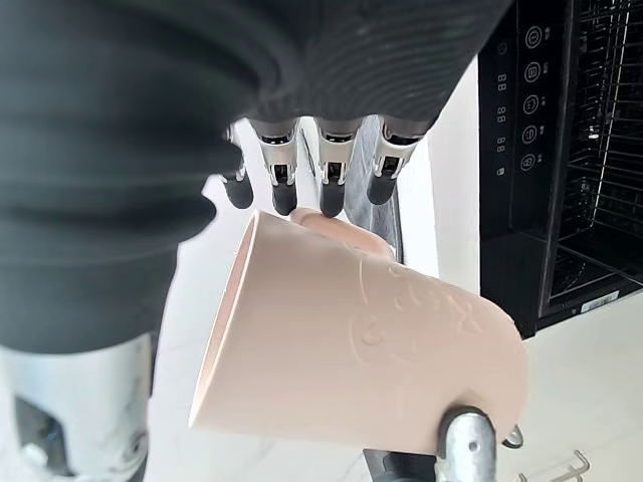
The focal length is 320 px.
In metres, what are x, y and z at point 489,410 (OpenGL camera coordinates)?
(0.089, -0.074, -0.153)

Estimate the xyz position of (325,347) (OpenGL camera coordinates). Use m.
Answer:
(0.007, -0.034, -0.117)

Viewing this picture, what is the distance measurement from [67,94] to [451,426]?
6.89 inches

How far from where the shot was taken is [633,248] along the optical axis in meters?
0.449

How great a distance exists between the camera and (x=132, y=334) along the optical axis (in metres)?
0.064

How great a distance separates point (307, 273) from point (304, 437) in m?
0.067

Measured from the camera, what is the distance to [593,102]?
0.427m

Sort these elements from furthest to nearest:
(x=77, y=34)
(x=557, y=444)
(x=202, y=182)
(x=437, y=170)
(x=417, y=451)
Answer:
(x=557, y=444) > (x=437, y=170) > (x=417, y=451) > (x=202, y=182) > (x=77, y=34)

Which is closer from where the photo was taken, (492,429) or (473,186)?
(492,429)

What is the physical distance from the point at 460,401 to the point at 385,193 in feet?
0.359

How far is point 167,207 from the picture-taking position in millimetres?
57

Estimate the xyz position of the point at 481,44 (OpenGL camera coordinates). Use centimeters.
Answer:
(3.8, 4.6, -6.9)

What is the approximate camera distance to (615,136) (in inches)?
17.11

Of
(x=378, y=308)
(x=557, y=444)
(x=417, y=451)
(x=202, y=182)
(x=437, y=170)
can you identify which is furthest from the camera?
(x=557, y=444)

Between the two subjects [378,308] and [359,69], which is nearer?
[359,69]

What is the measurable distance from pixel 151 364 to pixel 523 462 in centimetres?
81.6

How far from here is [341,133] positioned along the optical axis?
11.4 cm

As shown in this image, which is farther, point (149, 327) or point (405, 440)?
point (405, 440)

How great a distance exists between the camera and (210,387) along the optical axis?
0.106 metres

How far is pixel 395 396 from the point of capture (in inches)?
5.36

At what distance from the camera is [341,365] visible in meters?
0.122

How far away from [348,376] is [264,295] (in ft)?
0.157

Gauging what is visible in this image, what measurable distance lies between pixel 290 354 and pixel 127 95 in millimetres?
92
